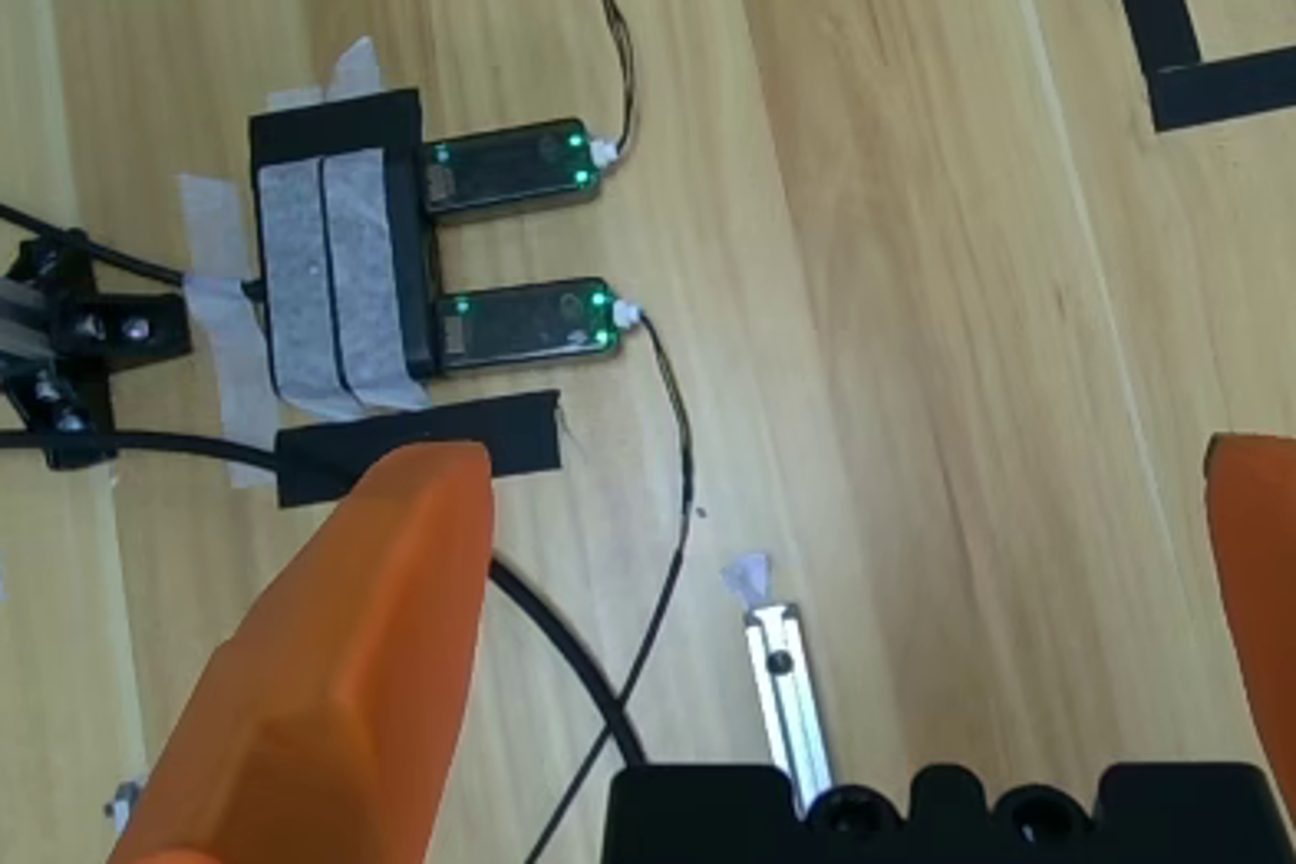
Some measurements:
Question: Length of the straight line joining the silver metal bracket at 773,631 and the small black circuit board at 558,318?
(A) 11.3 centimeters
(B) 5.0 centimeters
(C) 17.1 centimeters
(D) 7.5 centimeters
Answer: (A) 11.3 centimeters

